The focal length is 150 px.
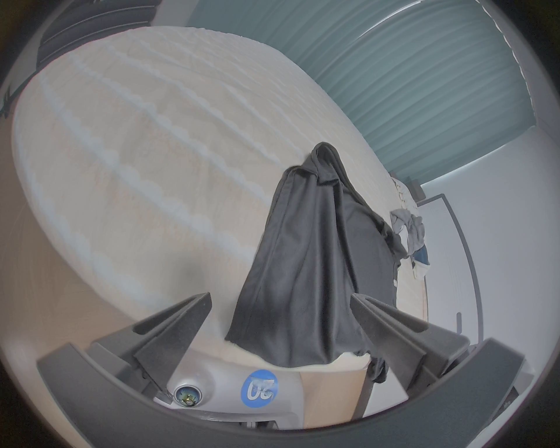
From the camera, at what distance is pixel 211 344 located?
0.333 feet

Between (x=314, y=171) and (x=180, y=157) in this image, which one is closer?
(x=180, y=157)

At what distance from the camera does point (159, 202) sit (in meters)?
0.11

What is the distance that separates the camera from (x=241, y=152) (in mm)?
188

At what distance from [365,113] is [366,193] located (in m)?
1.28

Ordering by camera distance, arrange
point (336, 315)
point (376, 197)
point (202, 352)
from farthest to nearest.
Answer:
point (376, 197), point (336, 315), point (202, 352)

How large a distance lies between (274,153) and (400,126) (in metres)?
1.68

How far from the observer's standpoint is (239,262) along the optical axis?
14.0 cm

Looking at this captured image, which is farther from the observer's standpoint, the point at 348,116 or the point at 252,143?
the point at 348,116

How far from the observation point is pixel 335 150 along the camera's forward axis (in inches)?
10.92

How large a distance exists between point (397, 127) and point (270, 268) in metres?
1.80

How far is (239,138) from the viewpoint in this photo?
0.19 metres

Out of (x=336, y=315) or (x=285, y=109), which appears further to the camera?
(x=285, y=109)

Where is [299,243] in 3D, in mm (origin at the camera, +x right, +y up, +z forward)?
(25, -24, 184)

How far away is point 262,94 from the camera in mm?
276

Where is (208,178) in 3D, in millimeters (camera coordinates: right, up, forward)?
(-75, 48, 148)

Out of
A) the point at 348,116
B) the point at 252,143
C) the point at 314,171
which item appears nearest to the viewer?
the point at 252,143

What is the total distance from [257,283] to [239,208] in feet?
0.26

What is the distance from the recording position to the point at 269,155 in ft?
0.72

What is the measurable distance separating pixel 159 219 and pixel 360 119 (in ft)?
5.71

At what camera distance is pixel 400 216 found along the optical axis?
0.59 meters

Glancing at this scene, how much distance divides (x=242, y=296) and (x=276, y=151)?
214 millimetres

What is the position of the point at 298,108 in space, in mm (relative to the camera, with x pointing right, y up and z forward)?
(55, 332, 369)
